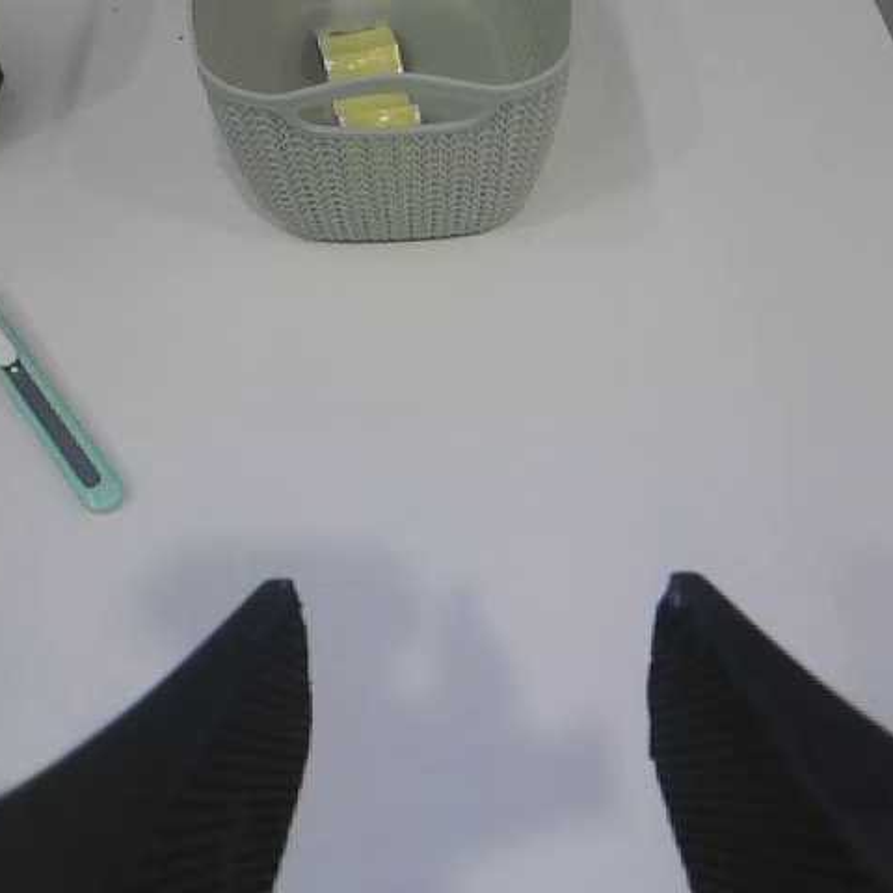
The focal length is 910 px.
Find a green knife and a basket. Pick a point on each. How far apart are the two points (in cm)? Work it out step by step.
Green knife: pixel (36, 395), depth ≈ 36.2 cm
Basket: pixel (387, 142), depth ≈ 35.2 cm
Gap across the image ≈ 17.0 cm
Depth gap = 36.2 - 35.2 = 1.0 cm
Total distance = √(gap across the image² + depth gap²) = √(17.0² + 1.0²) = 17.0 cm
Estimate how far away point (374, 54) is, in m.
0.462
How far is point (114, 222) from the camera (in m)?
0.423
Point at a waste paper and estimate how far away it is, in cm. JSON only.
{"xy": [361, 54], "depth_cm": 46.3}
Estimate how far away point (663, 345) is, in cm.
39.3
